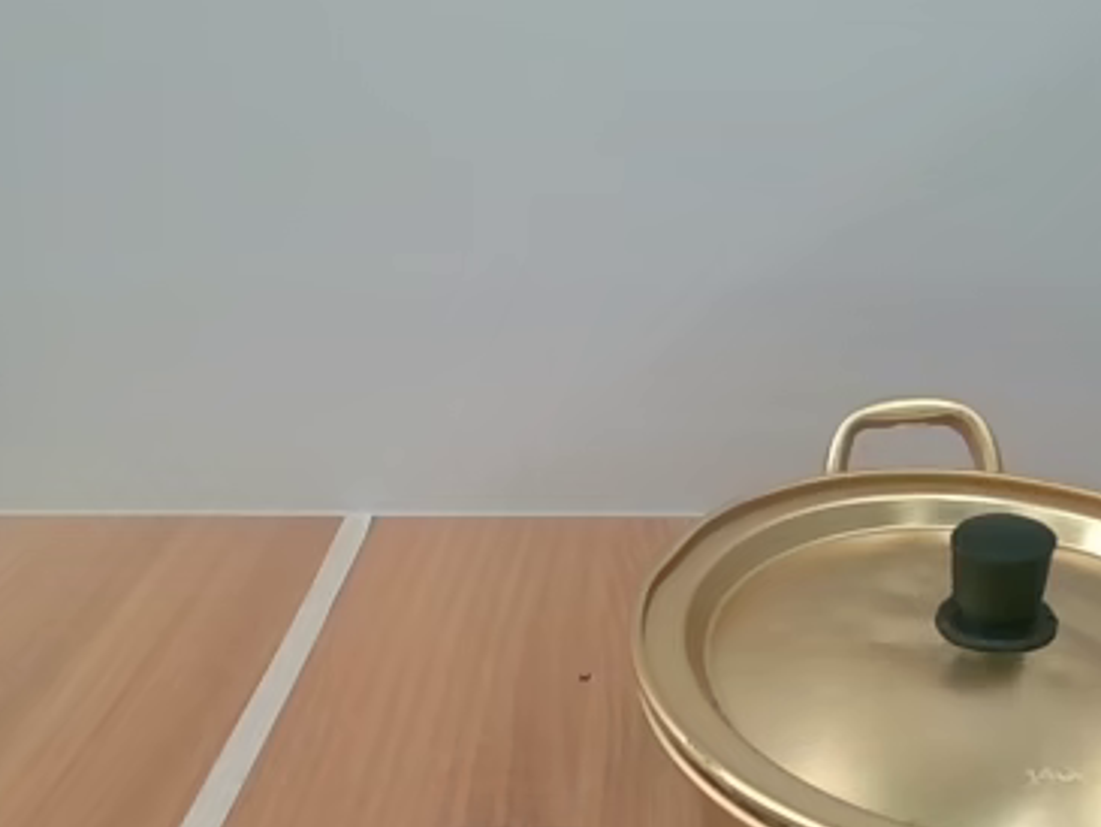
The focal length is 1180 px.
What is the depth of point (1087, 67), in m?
0.400
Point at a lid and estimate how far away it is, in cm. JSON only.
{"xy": [948, 674], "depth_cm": 26.3}
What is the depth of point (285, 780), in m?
0.353
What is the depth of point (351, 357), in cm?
46.8
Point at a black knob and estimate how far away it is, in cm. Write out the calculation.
Location: (996, 608)
Edges: (996, 514), (996, 650)
Span in the image = 650 − 514 = 136 px
Actual span ≈ 3.2 cm
Depth = focal length × actual span / span in the image = 1180 × 3.2 / 136 = 27.8 cm
